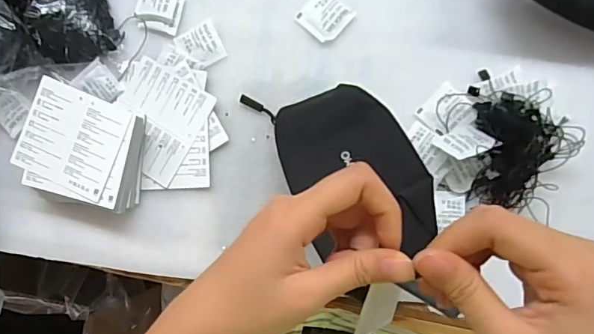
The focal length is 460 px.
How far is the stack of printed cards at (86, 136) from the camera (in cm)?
45.2
